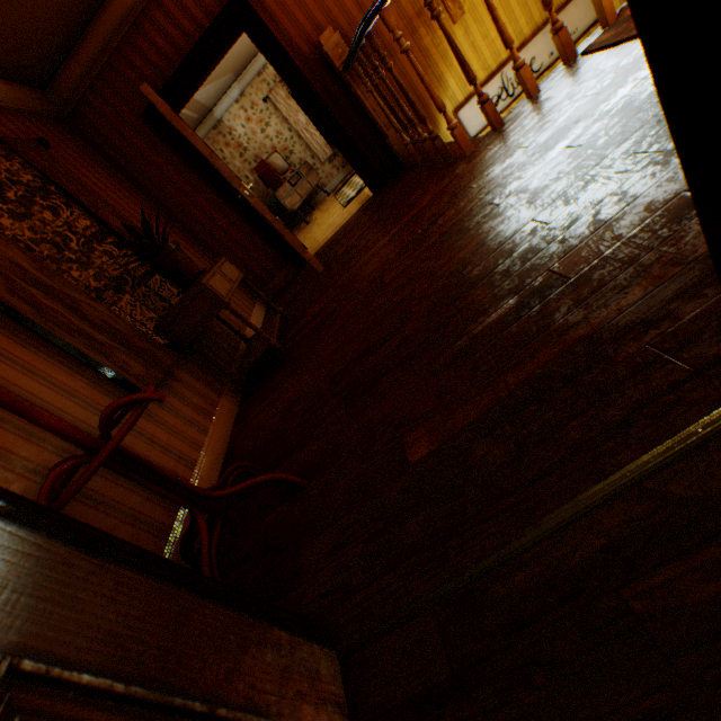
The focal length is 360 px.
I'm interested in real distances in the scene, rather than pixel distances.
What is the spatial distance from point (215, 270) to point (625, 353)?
274 centimetres

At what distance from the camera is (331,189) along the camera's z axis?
9.91 m

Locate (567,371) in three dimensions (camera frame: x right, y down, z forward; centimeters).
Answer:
(60, 3, 104)

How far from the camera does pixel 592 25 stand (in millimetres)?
4258

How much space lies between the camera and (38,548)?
2.05 feet

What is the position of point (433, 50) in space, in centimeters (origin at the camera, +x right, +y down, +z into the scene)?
(85, -362, 420)

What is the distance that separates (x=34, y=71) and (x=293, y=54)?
2.58m

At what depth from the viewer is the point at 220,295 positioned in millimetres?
2619

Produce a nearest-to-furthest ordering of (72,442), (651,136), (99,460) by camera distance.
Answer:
(99,460), (72,442), (651,136)

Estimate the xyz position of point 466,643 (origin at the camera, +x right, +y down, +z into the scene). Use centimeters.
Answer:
(23, 61, 77)

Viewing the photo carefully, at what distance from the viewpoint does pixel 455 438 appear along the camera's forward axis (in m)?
1.16

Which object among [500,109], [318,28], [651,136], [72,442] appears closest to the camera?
[72,442]

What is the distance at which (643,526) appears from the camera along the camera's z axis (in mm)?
697

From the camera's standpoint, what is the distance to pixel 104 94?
4.01 metres

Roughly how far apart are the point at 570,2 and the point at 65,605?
253 inches

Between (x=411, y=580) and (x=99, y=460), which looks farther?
(x=99, y=460)

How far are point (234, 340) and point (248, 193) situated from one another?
4.97 feet

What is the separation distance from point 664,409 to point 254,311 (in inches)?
174

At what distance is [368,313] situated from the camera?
7.72ft

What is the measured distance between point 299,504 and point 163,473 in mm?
556

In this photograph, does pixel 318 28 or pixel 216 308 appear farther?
pixel 318 28

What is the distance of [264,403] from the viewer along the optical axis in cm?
262
